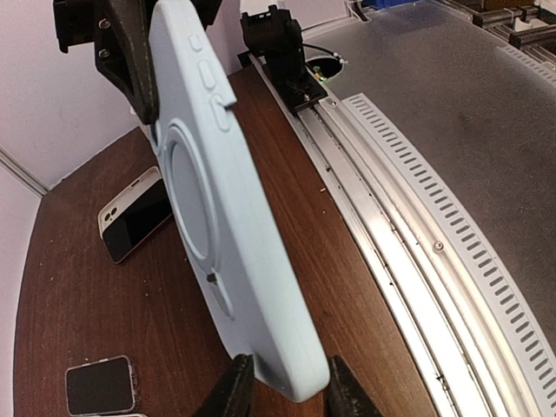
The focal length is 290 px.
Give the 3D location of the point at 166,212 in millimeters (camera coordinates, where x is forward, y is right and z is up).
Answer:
(416, -180, 8)

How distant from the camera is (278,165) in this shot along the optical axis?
404mm

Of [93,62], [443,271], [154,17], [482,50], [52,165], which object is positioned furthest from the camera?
[52,165]

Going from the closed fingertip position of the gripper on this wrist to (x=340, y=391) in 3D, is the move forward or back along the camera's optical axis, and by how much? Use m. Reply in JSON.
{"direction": "back", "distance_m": 0.025}

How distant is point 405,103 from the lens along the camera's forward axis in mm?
394

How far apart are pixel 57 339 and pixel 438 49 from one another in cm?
86.9

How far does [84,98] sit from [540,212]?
2.947 feet

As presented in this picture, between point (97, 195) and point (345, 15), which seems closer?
point (97, 195)

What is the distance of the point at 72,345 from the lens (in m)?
0.35

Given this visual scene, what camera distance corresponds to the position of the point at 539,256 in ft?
0.74

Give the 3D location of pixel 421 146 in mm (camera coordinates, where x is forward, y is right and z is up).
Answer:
(346, 178, 93)

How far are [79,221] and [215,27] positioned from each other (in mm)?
521

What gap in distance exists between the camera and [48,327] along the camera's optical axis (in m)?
0.39

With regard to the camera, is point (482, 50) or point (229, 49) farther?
point (229, 49)

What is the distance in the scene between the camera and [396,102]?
15.77 inches

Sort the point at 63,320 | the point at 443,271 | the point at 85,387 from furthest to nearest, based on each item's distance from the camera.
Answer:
the point at 63,320 > the point at 85,387 > the point at 443,271

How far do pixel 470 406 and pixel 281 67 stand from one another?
0.53 meters

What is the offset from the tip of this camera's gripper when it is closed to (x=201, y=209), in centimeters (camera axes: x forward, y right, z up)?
(0.0, -2.9, 5.6)

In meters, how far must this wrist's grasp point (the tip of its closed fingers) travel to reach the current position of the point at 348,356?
0.18

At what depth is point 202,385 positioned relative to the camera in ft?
0.90

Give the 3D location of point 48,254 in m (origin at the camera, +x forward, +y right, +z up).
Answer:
(0.494, -0.522, -0.079)

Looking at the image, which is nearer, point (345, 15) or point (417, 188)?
point (417, 188)

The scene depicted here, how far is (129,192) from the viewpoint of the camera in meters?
0.48

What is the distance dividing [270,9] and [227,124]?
0.41 m

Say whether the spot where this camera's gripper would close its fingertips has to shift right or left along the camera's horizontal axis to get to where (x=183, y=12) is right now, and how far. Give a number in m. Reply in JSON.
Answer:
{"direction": "left", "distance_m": 0.036}

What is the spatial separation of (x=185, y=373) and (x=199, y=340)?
4.4 centimetres

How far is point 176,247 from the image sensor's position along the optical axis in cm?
38.2
